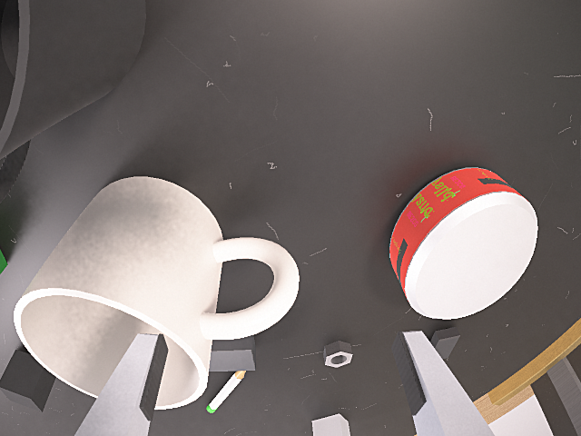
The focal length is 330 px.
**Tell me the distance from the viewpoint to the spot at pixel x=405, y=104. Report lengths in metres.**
About 0.139 m.

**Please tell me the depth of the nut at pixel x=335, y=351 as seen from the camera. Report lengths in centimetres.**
About 22.0 cm.

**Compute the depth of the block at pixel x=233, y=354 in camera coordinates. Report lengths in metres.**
About 0.196 m.

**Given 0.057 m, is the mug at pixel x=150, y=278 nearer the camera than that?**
No.

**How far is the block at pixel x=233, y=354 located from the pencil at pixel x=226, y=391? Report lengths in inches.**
About 3.0 in.

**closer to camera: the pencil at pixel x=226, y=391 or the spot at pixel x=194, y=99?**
The spot at pixel x=194, y=99.

